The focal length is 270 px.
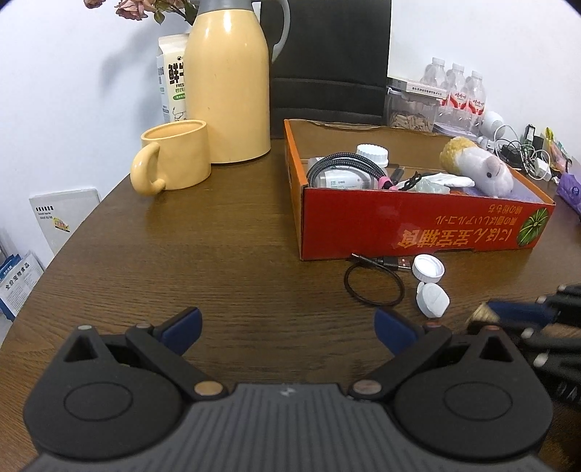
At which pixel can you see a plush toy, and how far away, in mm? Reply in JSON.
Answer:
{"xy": [479, 167], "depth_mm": 260}

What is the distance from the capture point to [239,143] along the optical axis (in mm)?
382

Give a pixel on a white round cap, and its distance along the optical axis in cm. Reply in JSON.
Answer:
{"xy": [429, 268], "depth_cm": 20.9}

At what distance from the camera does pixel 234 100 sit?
0.34m

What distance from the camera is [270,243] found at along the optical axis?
248 mm

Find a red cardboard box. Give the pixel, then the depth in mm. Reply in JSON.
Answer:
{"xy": [417, 232], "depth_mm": 214}

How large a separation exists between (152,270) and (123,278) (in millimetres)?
30

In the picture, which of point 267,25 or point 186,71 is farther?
point 267,25

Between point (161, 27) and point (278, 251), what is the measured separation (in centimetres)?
62.6

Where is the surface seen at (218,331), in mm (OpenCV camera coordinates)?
(-48, 60, 172)

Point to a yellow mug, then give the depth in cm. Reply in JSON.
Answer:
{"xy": [174, 159], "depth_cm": 30.8}

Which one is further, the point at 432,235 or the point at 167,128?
the point at 167,128

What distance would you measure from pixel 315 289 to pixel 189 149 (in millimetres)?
237

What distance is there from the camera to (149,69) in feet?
1.64

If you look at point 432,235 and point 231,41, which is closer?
point 432,235

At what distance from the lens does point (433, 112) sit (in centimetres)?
44.9

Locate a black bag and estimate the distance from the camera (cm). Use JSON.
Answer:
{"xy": [326, 61], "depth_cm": 42.6}

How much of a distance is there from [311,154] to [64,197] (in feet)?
2.84

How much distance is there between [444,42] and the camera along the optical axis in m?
0.44

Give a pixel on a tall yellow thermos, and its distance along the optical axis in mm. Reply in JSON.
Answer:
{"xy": [228, 84], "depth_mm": 328}

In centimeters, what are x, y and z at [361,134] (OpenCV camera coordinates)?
(10.9, -16.2, 37.3)

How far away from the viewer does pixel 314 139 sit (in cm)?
37.3

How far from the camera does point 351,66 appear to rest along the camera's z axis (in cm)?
42.6
